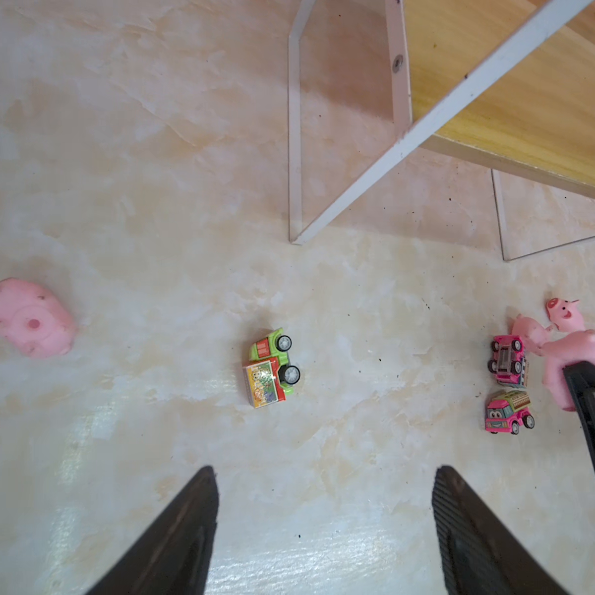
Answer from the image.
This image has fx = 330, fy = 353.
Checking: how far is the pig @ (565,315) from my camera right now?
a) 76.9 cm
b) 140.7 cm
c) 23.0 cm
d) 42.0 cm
d
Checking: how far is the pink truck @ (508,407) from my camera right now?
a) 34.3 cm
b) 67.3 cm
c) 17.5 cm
a
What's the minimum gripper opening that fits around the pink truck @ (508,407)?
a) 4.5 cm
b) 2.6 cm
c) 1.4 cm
a
